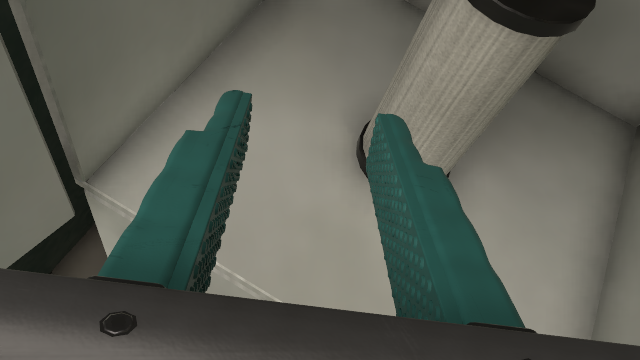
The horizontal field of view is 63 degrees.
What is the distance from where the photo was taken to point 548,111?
0.56m

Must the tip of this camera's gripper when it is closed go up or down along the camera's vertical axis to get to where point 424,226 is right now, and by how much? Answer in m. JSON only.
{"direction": "down", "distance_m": 0.031}

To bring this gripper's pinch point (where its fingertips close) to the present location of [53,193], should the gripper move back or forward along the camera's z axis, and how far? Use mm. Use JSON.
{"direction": "forward", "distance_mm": 153}

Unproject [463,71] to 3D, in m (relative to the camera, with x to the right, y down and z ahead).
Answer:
(0.091, -0.069, 0.333)

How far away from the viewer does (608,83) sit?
1.821 feet

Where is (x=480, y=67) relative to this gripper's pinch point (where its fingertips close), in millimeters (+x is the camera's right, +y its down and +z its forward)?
(103, -51, 118)

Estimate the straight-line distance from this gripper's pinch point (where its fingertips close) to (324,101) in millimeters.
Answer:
300

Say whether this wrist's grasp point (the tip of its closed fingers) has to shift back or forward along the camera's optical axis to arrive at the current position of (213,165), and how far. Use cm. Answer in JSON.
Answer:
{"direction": "back", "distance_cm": 6.8}

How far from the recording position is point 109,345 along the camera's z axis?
0.07 meters

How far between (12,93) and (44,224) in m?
0.14

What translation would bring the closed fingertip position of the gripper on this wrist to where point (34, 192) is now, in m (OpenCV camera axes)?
(-0.183, 0.027, 0.134)

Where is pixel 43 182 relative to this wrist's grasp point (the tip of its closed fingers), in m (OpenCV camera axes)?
(-0.177, 0.021, 0.135)

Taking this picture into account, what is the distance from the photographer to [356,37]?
0.55 m

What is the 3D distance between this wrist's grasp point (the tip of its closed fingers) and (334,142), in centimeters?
27.4

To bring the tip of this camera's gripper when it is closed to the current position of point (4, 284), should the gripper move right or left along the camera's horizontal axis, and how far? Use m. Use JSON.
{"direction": "left", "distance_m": 0.041}

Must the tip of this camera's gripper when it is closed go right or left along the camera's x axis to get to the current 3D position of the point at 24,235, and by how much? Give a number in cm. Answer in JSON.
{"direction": "left", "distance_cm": 20.2}

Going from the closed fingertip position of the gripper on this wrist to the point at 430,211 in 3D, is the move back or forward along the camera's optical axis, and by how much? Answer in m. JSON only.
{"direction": "back", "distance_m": 0.072}

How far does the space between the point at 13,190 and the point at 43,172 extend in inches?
0.81

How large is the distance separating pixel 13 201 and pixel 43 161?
32mm

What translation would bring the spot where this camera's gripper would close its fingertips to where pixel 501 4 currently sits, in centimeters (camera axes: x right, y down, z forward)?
(10.2, -7.6, 7.8)
